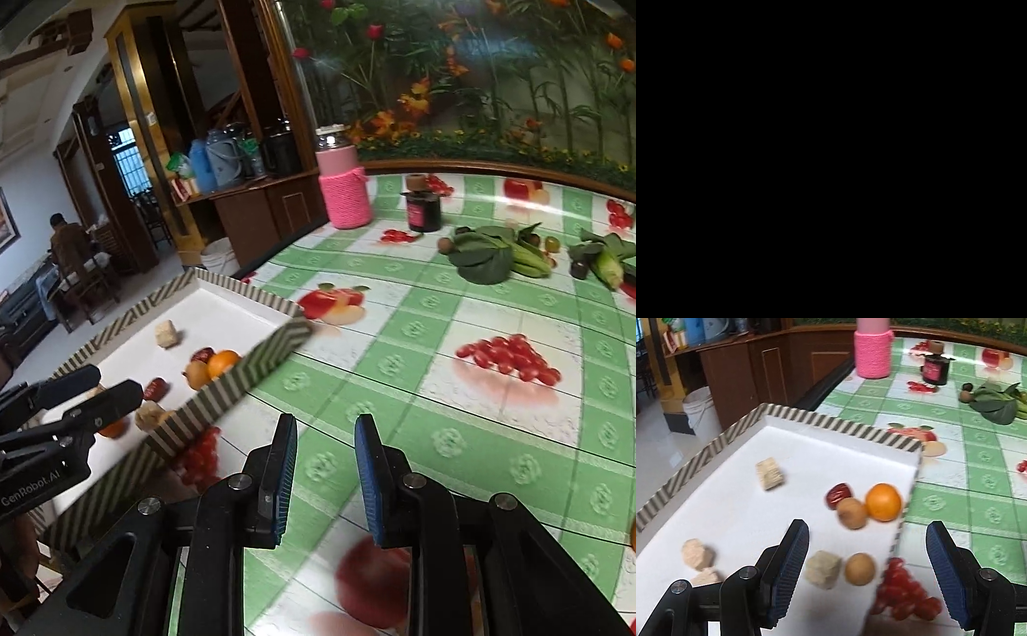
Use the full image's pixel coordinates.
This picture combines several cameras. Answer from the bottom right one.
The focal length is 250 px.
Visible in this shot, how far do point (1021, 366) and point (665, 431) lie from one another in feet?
8.955

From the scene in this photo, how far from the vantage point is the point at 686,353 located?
153.2cm

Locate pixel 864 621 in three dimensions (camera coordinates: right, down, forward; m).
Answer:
(0.021, 0.107, 0.160)

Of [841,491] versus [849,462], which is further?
[849,462]

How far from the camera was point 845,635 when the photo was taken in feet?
0.499

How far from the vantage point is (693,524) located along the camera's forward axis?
0.740 feet

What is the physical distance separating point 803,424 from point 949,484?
19.8 cm

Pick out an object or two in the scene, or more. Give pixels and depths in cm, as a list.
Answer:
- white tray [773, 445]: 31.9 cm
- pale beige chunk [823, 569]: 17.4 cm
- brown round fruit [852, 513]: 21.0 cm
- red date [838, 494]: 23.4 cm

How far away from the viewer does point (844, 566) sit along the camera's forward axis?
0.636ft

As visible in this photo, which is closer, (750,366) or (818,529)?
(818,529)

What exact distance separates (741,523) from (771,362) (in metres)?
1.363

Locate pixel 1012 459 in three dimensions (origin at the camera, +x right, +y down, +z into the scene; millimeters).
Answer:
(249, -23, 276)

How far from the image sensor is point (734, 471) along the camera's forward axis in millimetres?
282

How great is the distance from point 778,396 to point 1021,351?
1.489 m

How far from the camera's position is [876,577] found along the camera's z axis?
18.4 cm

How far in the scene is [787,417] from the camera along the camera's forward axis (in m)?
0.325

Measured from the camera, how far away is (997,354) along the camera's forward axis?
1.552ft
